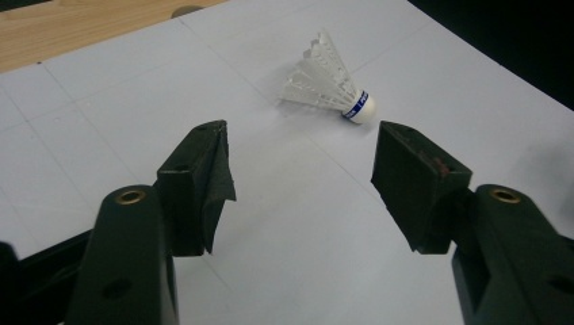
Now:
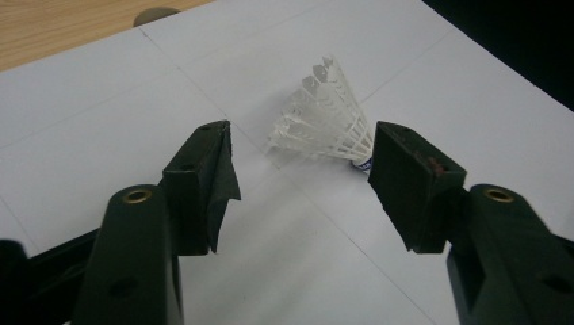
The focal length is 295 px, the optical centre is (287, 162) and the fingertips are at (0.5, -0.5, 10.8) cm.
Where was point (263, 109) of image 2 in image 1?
[273, 75]
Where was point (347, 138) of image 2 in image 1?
[338, 94]
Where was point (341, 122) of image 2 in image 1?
[333, 82]
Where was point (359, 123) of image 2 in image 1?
[347, 83]
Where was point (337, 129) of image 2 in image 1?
[331, 87]
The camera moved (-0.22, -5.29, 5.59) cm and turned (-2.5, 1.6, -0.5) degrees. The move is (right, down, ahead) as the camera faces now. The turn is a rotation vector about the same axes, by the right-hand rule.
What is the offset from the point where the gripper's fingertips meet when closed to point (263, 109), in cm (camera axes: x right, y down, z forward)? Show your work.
In image 1: (273, 75)
Lens distortion: small
Corrected for the turn = (273, 75) rotated by (2.5, -1.6, 0.5) degrees = (265, 60)
Disparity in y = 60 - 109 = -49 px
Pixels from centre = 60 - 162 = -102 px
Depth = (focal length * move down - pixels from centre * move ahead) / disparity = (295 * (-5.29) - (-102) * 5.59) / (-49) = (-1560.55 - (-570.18)) / (-49) = -990.37 / (-49) = 20.2 cm
Right of the camera = (x - centre x) * depth / focal length = (263 - 287) * 20.2 / 295 = -1.6 cm
Down from the camera = (y - centre y) * depth / focal length = (109 - 162) * 20.2 / 295 = -3.6 cm
From the fingertips = (right, down, depth) - fingertips = (-1.6, -3.6, 20.2) - (0.5, -0.5, 10.8) = (-2.1, -3.1, 9.4) cm
Between the fingers? no
